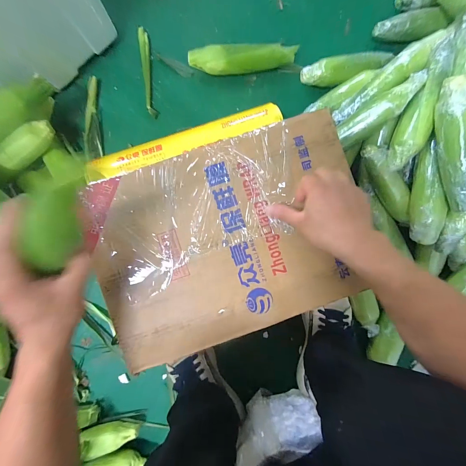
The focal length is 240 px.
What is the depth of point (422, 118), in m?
0.41
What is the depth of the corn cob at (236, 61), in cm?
54.1
